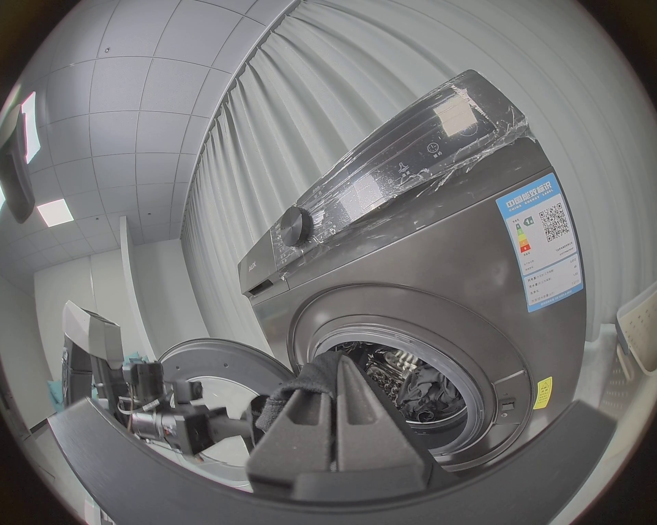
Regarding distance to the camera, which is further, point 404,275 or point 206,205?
point 206,205

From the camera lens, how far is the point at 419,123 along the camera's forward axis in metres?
0.137

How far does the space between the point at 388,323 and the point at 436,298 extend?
75mm

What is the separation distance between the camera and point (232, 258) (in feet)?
5.256

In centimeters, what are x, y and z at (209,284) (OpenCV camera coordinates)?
(-180.4, 33.4, 235.9)

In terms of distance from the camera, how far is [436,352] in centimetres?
18.1

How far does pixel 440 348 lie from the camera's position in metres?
0.182

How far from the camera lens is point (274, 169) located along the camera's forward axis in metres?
1.026

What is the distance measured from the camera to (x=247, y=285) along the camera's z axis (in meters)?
0.416

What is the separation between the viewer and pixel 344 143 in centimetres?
75.2

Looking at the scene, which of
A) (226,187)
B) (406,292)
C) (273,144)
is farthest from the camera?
(226,187)

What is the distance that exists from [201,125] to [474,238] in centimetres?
282.9

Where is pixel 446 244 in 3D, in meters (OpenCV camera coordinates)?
(0.112, -0.017, 0.151)

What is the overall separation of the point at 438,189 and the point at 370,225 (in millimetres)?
81

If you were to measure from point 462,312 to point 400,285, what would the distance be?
0.074 m

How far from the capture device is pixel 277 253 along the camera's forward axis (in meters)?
0.313

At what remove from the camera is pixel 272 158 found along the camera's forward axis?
40.25 inches

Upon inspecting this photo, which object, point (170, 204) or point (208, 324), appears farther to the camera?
point (208, 324)

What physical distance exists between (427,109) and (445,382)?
475mm

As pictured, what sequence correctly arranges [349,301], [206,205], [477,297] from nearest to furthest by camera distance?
[477,297] → [349,301] → [206,205]

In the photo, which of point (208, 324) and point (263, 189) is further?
point (208, 324)

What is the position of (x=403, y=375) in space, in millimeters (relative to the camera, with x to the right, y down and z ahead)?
(251, 384, 514)

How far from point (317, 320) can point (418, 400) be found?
344 millimetres
